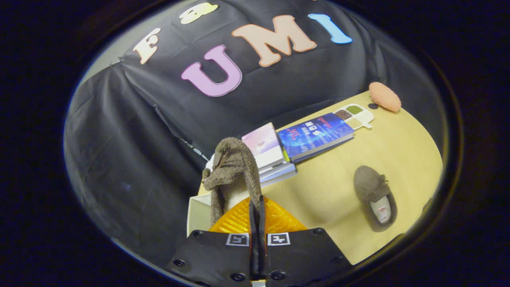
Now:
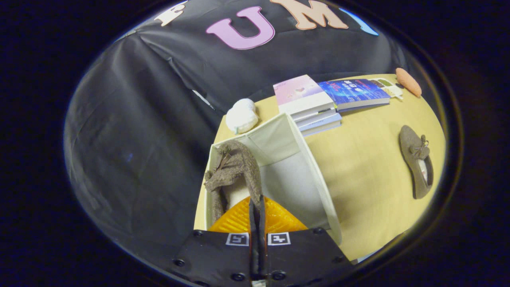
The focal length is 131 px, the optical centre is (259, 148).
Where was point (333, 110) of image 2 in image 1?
[286, 163]
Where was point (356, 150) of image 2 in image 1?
[308, 197]
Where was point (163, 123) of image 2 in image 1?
[157, 170]
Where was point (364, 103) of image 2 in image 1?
[320, 148]
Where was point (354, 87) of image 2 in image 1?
[312, 131]
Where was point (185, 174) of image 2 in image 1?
[179, 212]
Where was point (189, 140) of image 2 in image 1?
[179, 183]
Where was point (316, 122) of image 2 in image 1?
[272, 175]
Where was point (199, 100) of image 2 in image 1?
[186, 147]
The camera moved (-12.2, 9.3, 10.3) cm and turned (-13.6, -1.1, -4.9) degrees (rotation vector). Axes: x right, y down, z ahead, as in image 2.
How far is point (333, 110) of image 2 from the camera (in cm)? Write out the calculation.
Same point in image 1: (286, 163)
Lens distortion: too large to triangulate
Estimated depth ≈ 32.8 cm
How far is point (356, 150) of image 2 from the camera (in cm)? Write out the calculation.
Same point in image 1: (308, 197)
Lens distortion: too large to triangulate
Estimated depth ≈ 29.2 cm
